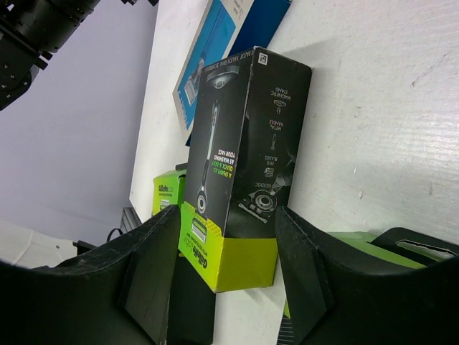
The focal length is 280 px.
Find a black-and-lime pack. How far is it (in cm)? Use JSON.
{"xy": [252, 96], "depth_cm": 19.7}
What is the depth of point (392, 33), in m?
0.164
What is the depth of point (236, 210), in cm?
20.3
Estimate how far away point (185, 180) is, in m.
0.283
